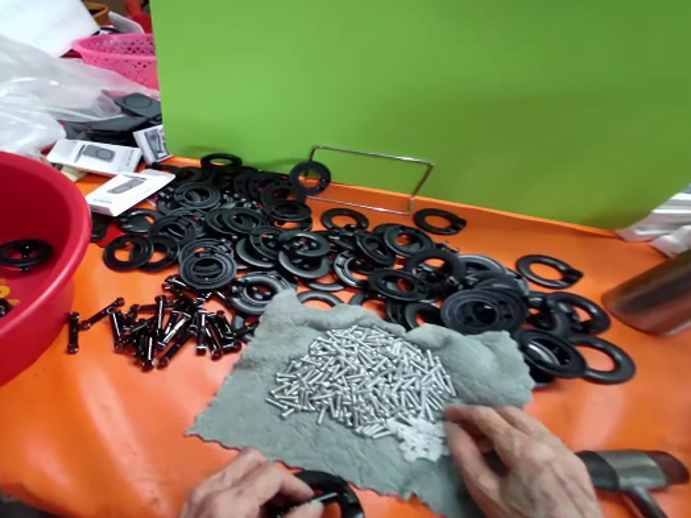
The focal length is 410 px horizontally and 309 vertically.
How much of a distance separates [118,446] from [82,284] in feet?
0.67

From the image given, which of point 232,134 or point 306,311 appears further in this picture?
point 232,134

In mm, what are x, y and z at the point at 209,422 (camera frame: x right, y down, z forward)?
(-105, 169, 311)

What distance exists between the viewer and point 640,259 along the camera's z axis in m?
0.62

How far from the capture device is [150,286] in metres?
0.39

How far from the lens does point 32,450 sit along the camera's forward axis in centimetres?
25.6

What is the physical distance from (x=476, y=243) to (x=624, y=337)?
0.572 ft

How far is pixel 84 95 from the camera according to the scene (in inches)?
21.42

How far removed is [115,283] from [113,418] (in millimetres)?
170

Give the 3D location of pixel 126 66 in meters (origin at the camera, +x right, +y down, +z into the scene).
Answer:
(-0.365, -0.441, 0.611)

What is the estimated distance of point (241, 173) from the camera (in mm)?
524

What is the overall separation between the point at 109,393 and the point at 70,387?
0.112 feet

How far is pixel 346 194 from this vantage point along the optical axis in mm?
575

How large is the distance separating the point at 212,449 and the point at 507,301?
0.31 m

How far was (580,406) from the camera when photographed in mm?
426

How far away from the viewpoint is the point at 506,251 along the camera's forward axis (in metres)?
0.56

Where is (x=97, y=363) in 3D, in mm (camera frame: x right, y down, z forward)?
(-211, 122, 316)

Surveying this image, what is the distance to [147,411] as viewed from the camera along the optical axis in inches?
11.95

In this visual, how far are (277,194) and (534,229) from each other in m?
0.32
